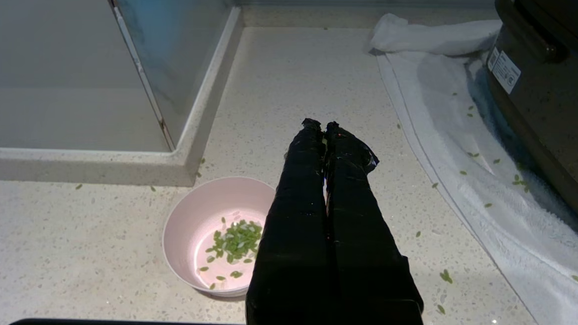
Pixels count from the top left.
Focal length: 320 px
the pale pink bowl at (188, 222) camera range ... 13 in
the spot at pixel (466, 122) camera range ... 18 in
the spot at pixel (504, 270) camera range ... 12 in
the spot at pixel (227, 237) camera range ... 13 in
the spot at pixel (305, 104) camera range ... 19 in
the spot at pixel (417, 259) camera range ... 13 in
